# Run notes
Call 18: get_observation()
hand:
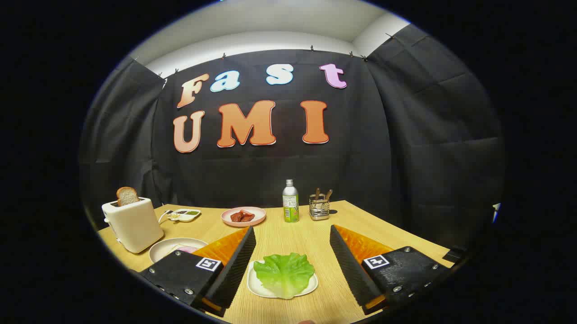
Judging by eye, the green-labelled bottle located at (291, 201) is 22 in from the camera.
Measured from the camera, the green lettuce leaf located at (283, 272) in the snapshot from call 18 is 7 in away.
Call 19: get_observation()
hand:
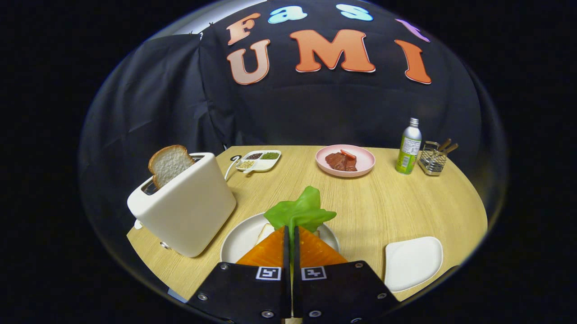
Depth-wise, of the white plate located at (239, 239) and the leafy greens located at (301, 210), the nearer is the leafy greens.
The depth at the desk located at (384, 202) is 12 in.
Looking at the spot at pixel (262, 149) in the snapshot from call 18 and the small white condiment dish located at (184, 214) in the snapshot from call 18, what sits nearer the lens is the small white condiment dish located at (184, 214) in the snapshot from call 18.
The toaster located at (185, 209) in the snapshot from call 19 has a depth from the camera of 7 in.
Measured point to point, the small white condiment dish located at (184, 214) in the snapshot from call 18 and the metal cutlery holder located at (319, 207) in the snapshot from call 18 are 26 in apart.
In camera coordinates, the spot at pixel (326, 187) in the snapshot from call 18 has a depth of 35 in.
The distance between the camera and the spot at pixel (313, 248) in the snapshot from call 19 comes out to 4 in.
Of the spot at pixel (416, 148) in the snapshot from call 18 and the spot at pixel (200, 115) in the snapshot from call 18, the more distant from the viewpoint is the spot at pixel (200, 115) in the snapshot from call 18.
